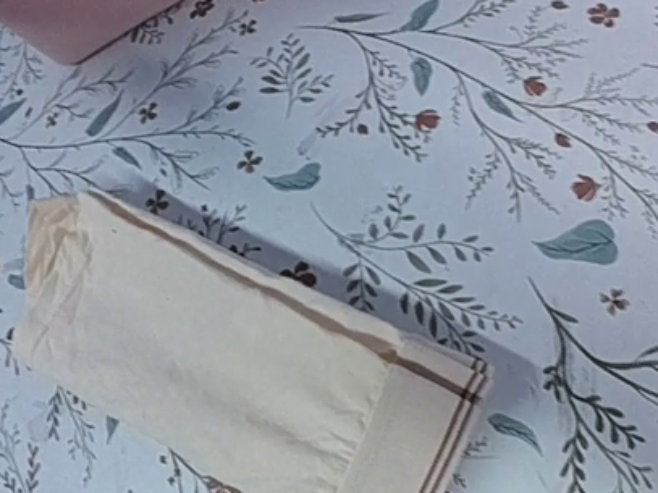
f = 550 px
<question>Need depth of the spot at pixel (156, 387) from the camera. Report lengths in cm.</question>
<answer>It's roughly 22.2 centimetres from the lens.</answer>
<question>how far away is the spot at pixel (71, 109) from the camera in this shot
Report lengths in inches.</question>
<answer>The spot at pixel (71, 109) sits about 13.0 inches away.</answer>
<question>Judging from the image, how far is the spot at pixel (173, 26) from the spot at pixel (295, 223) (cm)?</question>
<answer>~17.3 centimetres</answer>
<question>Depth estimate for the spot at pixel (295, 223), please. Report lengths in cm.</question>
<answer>24.8 centimetres.</answer>
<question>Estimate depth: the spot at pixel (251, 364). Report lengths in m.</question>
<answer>That's 0.208 metres.</answer>
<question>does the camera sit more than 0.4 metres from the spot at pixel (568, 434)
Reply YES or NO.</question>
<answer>NO.</answer>
